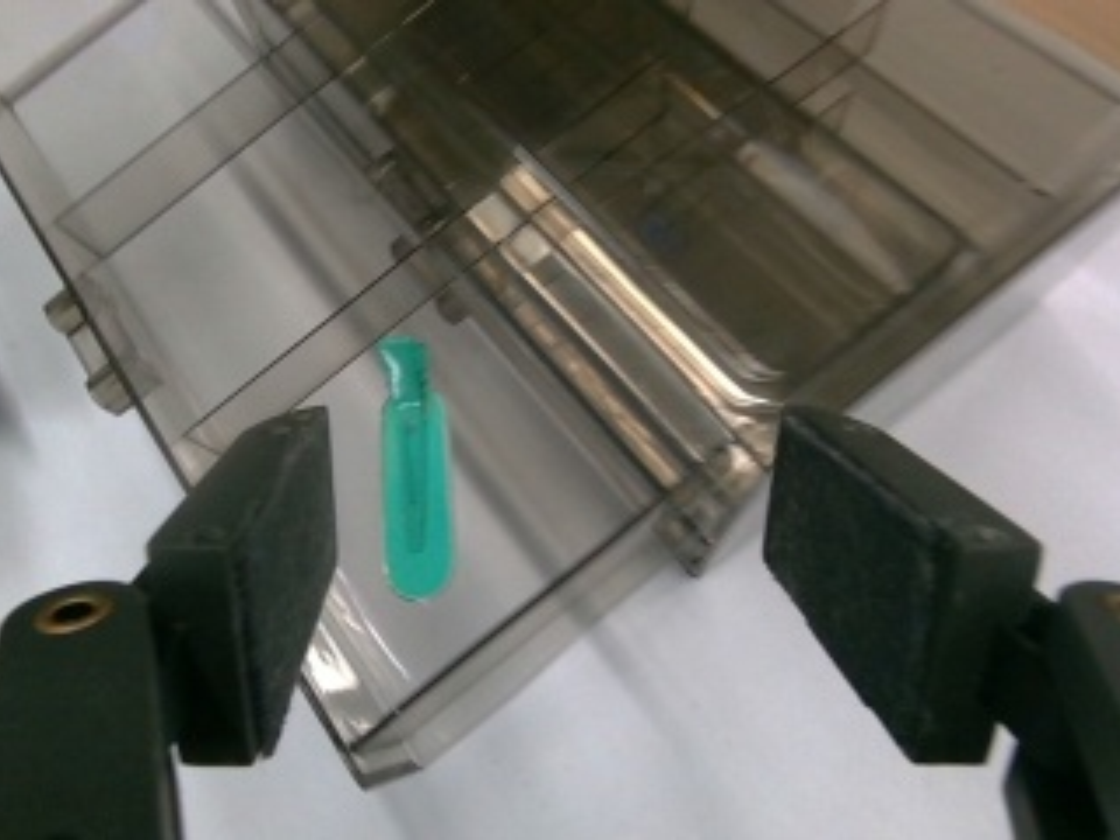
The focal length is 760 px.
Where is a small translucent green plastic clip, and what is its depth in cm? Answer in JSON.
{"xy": [414, 414], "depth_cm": 16.0}
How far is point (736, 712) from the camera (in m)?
0.20
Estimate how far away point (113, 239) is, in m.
0.20
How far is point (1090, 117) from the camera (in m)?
0.24
